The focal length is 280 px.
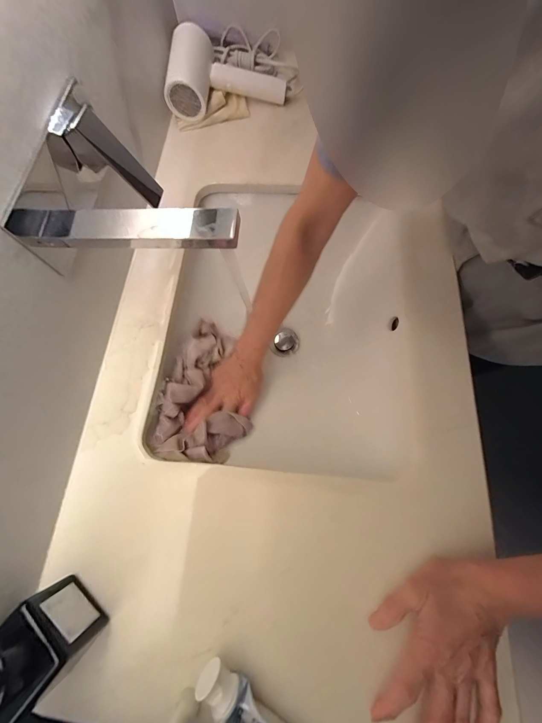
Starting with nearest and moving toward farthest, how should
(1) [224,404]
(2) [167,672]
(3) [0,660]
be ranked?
(3) [0,660]
(2) [167,672]
(1) [224,404]

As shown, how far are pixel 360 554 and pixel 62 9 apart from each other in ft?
2.178

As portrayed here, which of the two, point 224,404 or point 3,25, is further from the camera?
point 224,404

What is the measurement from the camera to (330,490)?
333 mm

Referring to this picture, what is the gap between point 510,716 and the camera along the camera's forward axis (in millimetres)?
267

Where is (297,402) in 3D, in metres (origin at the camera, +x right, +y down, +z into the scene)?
(0.044, 0.069, 0.466)

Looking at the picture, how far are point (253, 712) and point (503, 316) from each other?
0.542m

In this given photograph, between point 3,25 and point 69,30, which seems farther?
point 69,30

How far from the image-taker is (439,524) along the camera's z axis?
12.00 inches

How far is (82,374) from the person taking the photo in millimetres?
370

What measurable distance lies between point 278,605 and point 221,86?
0.806m

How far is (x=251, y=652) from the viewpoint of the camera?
0.283 metres

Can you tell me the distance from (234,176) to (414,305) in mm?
388

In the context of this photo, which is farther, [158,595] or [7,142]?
[158,595]

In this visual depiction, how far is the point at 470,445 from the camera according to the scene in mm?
328

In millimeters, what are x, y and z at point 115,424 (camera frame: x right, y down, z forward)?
(-202, 81, 361)

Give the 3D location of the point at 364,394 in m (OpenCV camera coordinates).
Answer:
(0.146, 0.051, 0.431)

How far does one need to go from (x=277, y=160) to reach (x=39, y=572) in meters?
0.696

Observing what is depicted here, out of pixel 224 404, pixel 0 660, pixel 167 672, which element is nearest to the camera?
pixel 0 660

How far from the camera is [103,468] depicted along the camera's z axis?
34.6 centimetres

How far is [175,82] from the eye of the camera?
469 mm

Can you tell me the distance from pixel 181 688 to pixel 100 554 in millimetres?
155

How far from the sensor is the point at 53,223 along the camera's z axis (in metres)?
0.281
